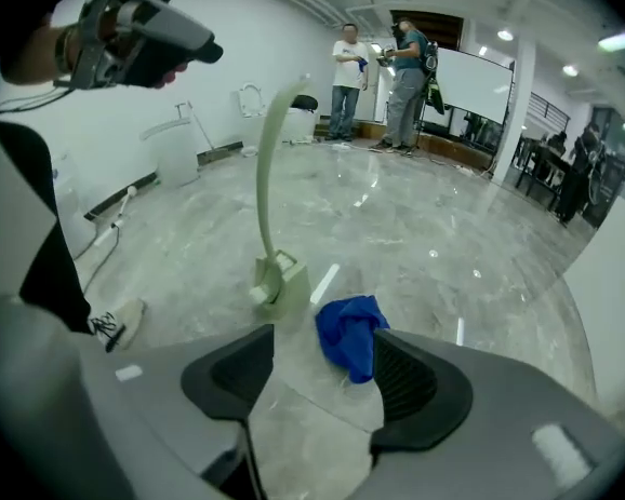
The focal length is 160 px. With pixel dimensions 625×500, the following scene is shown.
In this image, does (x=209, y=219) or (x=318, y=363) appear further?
(x=209, y=219)

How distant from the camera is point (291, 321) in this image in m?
0.33

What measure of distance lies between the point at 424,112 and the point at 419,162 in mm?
2328

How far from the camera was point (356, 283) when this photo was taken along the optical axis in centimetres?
39.5

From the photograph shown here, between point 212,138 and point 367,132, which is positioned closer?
point 212,138

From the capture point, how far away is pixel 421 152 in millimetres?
1903

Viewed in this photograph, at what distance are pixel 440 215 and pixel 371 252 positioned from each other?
483mm

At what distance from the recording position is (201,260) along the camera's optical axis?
0.46 m

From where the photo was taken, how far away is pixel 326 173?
3.285 ft

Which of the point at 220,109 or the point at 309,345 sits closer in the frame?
the point at 309,345

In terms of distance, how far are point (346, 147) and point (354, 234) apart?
164.8 centimetres

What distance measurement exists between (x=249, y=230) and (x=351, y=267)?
0.38 m

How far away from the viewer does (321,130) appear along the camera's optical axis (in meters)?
2.67

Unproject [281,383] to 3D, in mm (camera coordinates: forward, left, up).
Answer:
(244, 58, -239)

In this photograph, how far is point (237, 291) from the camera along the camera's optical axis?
386mm

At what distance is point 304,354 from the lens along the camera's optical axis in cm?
28.2

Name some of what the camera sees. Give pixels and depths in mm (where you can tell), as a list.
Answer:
- crumpled blue cloth [350, 333]: 248 mm
- pale green toilet brush [266, 173]

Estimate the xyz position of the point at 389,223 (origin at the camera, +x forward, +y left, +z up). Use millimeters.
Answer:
(582, -297, 104)
